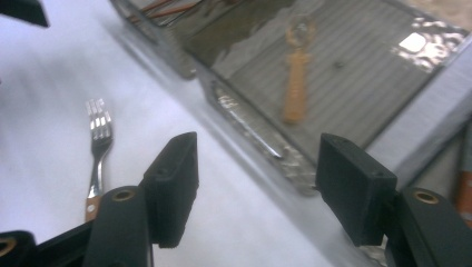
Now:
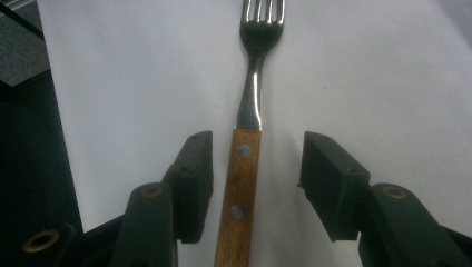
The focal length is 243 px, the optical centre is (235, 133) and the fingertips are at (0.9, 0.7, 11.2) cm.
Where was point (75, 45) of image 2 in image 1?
out of view
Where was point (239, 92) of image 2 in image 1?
[90, 176]
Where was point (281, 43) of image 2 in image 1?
[113, 146]
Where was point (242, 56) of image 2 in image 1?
[93, 158]
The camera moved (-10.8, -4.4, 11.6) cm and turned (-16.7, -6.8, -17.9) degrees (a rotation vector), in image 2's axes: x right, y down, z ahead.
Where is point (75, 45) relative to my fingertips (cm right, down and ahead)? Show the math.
Match in image 1: out of view, so can't triangulate
Depth by eye ≈ 14.7 cm
Right of the camera = (x - centre x) × depth / focal length = (75 - 235) × 14.7 / 243 = -9.7 cm
Down from the camera = (y - centre y) × depth / focal length = (45 - 133) × 14.7 / 243 = -5.3 cm
Offset = (right, down, depth) - fingertips = (-9.7, -5.3, 14.7) - (0.9, 0.7, 11.2) = (-10.6, -6.0, 3.5) cm
Is that point where the fingertips would close? no
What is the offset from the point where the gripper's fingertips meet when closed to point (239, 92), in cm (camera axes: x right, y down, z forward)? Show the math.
Match in image 1: (90, 176)
Lens distortion: small
With the camera's turn undone = (90, 176) rotated by (16.7, 6.8, 17.9) degrees = (129, 65)
Shift in x = 129 - 239 = -110 px
Pixels from centre = 129 - 235 = -106 px
Depth = (focal length × move right - pixels from centre × move ahead) / shift = (243 × (-10.8) - (-106) × 11.6) / (-110) = (-2624.4 - (-1229.6)) / (-110) = -1394.8 / (-110) = 12.7 cm
Right of the camera = (x - centre x) × depth / focal length = (239 - 235) × 12.7 / 243 = 0.2 cm
Down from the camera = (y - centre y) × depth / focal length = (92 - 133) × 12.7 / 243 = -2.1 cm
Offset = (right, down, depth) - fingertips = (0.2, -2.1, 12.7) - (0.9, 0.7, 11.2) = (-0.7, -2.8, 1.5) cm
Is that point where the fingertips would close? no
